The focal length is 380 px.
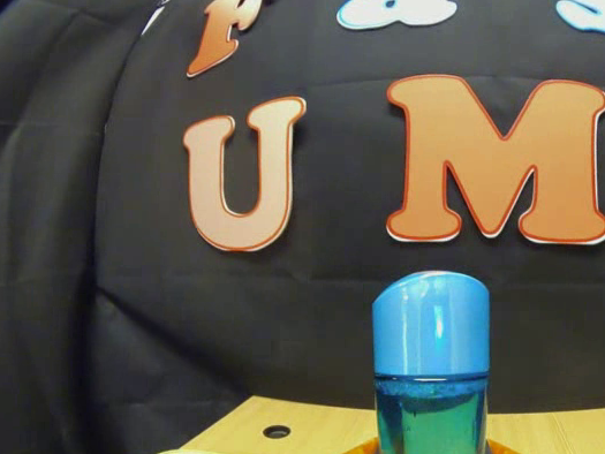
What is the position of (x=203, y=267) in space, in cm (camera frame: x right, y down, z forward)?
(-23.2, 9.6, 82.9)

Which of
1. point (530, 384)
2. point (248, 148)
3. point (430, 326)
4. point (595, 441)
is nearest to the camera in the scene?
point (430, 326)

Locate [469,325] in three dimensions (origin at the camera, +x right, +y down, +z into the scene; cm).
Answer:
(5.0, 3.4, 9.9)

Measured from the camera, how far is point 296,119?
708 mm

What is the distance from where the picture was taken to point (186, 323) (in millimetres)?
873

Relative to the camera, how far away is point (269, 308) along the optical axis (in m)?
0.763

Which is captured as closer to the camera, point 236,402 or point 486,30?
point 486,30

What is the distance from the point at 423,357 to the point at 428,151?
56.5cm

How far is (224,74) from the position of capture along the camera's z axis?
80.0 cm

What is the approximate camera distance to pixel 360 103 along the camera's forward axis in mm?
655

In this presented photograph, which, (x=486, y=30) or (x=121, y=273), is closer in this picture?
(x=486, y=30)

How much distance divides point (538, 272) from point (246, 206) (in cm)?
58.4

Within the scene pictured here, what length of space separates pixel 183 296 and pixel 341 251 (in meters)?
0.434

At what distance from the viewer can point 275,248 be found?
74.0cm

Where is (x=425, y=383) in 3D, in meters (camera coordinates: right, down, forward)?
(0.034, 0.052, 0.095)

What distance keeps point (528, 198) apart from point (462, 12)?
45.3 cm

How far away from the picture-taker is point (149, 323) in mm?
931

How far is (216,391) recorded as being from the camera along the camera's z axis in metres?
0.888

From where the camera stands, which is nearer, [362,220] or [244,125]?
[362,220]

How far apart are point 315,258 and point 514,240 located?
0.368 metres

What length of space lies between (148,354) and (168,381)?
0.101 metres

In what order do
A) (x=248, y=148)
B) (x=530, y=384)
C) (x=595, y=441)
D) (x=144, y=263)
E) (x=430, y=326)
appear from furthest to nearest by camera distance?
1. (x=144, y=263)
2. (x=248, y=148)
3. (x=530, y=384)
4. (x=595, y=441)
5. (x=430, y=326)

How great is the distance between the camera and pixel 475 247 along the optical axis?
1.891 ft
